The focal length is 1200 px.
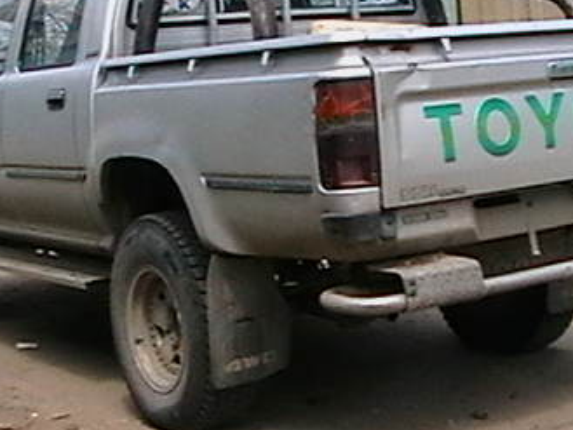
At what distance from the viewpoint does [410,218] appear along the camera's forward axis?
4.14 m

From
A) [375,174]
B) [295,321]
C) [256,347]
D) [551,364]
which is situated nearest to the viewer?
[375,174]

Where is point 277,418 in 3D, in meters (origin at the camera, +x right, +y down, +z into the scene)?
(-0.04, 0.89, 5.29)

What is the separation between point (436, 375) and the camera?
19.0ft

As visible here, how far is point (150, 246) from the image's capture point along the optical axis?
504 cm

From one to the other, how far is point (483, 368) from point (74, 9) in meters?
2.67

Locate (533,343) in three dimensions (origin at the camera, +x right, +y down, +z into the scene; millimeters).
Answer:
(1214, 632, 5894)

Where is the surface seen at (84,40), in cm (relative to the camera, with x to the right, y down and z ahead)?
(-95, -82, 565)

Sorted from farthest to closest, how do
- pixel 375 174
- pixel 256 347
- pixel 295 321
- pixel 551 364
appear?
pixel 295 321 → pixel 551 364 → pixel 256 347 → pixel 375 174

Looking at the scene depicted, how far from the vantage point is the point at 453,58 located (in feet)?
13.8

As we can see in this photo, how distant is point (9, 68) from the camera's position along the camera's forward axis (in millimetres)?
6452

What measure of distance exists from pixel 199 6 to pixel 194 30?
0.42 feet

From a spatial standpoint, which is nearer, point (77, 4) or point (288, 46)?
point (288, 46)

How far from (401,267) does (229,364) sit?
2.98 feet

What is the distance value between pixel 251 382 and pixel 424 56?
4.99 feet

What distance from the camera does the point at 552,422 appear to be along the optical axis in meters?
4.97

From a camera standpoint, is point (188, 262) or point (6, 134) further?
point (6, 134)

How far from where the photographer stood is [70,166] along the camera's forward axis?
18.5 ft

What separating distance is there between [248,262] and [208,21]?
155 cm

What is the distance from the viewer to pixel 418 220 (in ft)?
13.6

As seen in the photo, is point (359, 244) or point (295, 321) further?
point (295, 321)

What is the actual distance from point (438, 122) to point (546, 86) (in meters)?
0.55

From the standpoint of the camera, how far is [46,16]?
625cm
